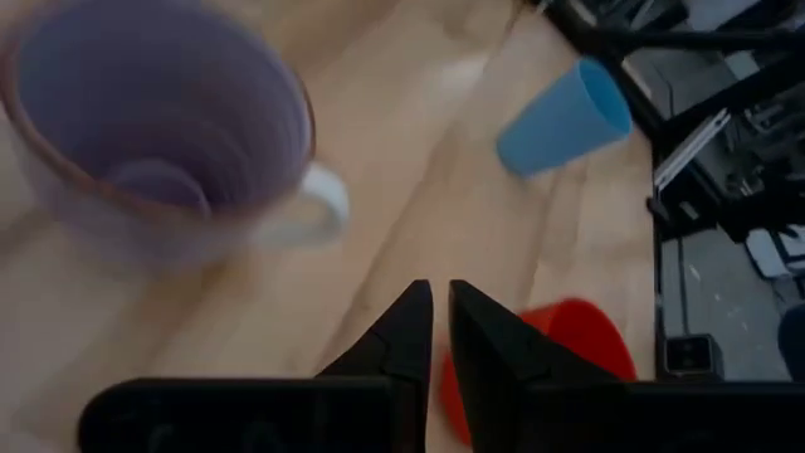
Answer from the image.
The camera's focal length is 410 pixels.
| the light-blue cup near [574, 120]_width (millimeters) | 63 |
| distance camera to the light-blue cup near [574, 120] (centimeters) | 33 |
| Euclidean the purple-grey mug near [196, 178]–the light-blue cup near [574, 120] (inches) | 11 |
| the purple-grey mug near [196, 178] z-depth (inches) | 8 |
